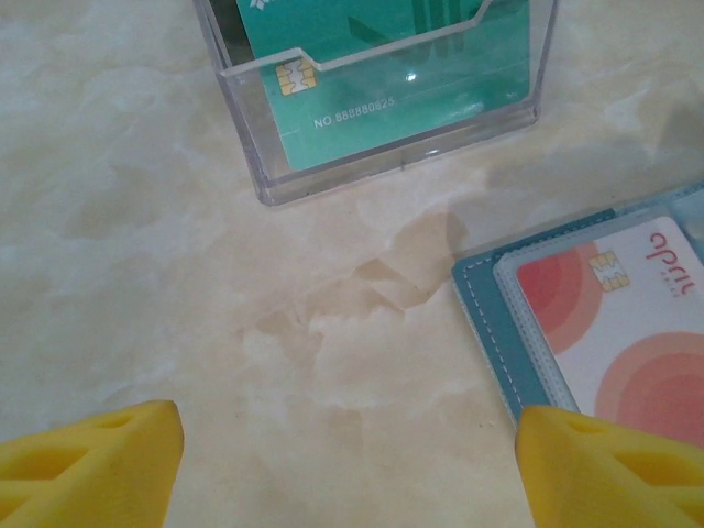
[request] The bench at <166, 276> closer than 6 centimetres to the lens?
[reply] no
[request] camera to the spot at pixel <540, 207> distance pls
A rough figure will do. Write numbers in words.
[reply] fifteen centimetres
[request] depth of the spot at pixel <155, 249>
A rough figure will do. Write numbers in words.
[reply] fifteen centimetres
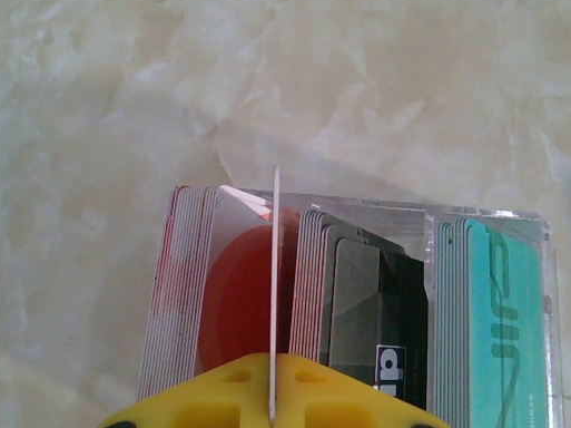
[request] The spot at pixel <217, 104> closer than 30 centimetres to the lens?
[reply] yes
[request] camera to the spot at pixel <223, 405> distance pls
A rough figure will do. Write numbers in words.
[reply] seven centimetres
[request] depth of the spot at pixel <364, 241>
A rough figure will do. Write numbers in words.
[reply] thirteen centimetres
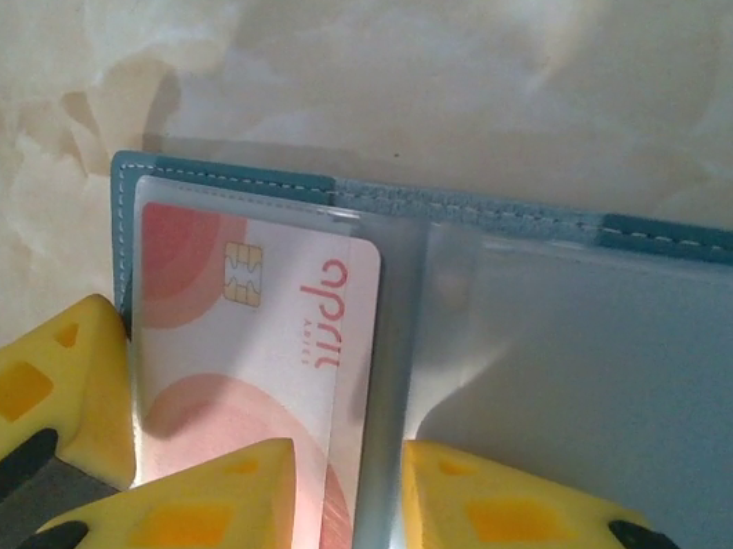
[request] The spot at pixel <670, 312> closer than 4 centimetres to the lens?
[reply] no
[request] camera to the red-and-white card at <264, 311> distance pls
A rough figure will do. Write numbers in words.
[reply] ten centimetres
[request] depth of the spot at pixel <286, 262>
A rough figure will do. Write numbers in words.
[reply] ten centimetres
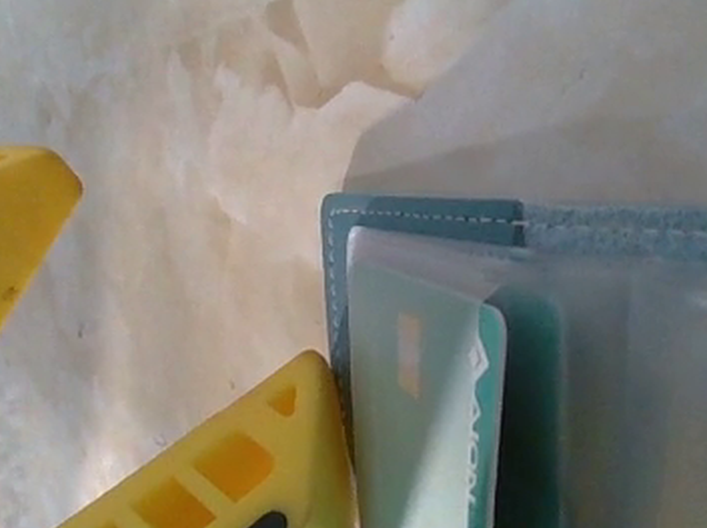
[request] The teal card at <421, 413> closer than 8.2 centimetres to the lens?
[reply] no
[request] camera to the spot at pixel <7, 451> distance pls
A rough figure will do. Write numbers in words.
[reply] thirty-four centimetres
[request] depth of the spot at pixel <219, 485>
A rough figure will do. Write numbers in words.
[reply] twelve centimetres
